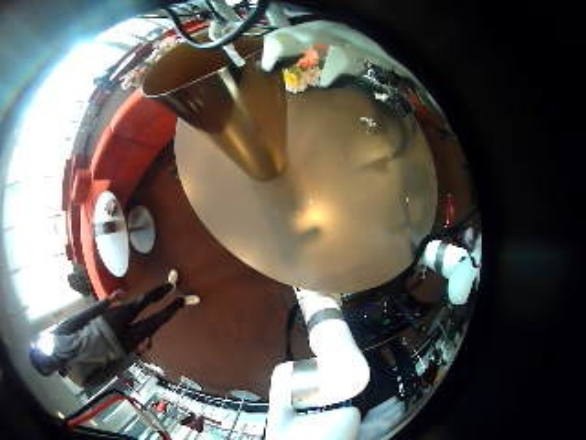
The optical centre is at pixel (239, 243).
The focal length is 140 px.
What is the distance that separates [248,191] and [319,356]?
1.246 ft

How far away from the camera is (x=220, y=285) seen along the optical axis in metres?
1.331

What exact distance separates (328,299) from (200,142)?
1.785 ft

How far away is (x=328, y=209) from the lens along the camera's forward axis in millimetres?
269

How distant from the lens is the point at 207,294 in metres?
1.398

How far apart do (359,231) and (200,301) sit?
153.9 cm

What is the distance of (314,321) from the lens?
25.7cm

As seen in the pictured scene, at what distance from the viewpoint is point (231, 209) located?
13.24 inches

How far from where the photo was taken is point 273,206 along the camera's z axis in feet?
1.002

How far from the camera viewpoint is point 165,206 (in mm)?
1368

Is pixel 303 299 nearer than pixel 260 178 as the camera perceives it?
No

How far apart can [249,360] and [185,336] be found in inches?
36.99

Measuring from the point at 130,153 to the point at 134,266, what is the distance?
5.049 feet

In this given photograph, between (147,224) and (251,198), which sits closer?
(251,198)

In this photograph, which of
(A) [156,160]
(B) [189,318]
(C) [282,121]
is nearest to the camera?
(C) [282,121]

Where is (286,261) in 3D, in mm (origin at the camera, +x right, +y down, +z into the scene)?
(120, 42, 322)

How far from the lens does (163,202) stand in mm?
1367

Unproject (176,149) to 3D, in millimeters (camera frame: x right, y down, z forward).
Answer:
(-186, -291, 346)

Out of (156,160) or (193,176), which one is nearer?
(193,176)

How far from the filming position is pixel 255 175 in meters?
0.240

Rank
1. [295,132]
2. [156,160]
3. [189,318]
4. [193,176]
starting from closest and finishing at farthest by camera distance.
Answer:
1. [295,132]
2. [193,176]
3. [156,160]
4. [189,318]

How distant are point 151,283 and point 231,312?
47.30 inches

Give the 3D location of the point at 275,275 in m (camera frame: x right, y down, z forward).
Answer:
(0.097, 0.081, 0.339)
